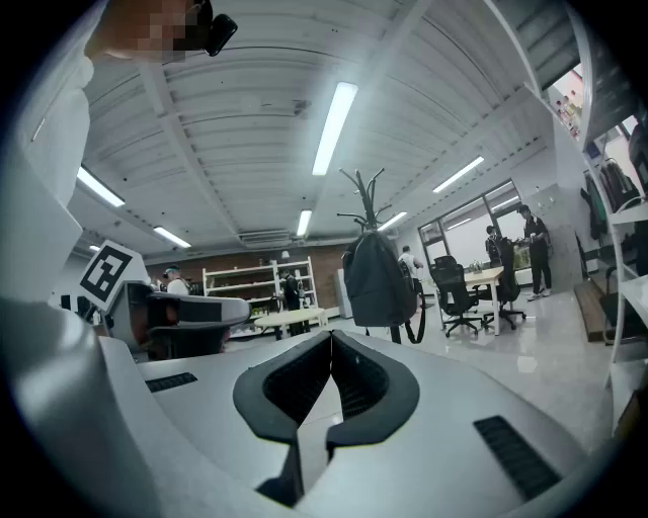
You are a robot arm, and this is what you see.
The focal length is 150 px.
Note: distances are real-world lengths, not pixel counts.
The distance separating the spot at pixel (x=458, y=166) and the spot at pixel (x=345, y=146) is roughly 238 cm.
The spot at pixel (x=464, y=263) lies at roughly 342 cm from the camera.
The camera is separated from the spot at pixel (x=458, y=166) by 217 cm.
